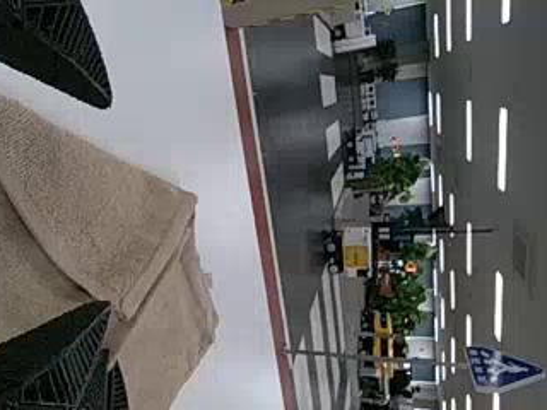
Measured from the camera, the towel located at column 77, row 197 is 24.7 cm away.
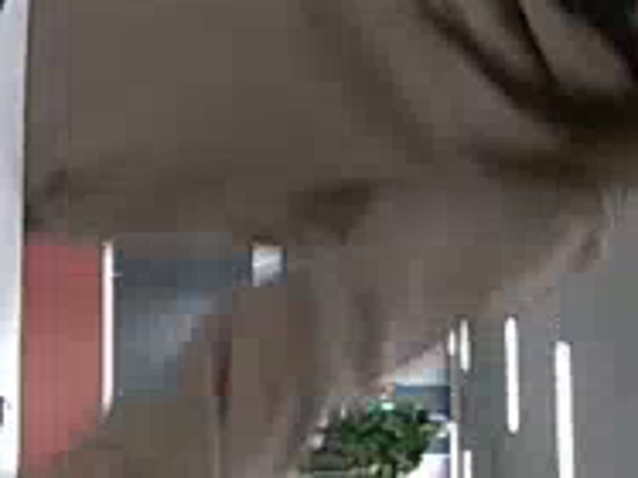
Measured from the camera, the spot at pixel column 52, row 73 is 66.7 cm away.
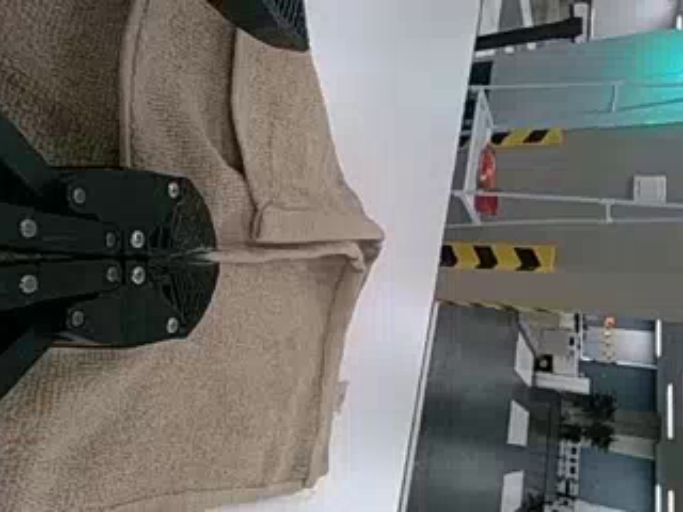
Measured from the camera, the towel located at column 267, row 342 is 26.5 cm away.
